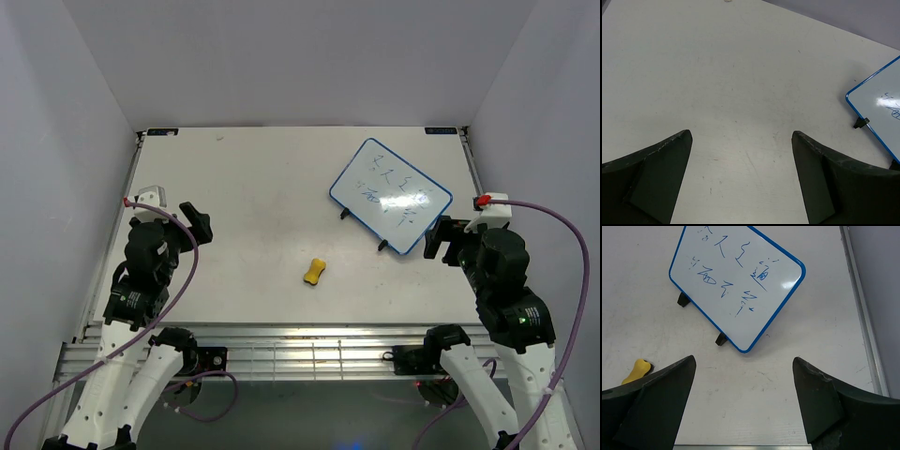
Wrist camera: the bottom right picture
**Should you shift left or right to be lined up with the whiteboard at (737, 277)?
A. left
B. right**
A

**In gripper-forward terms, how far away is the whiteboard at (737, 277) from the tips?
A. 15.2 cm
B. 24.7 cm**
B

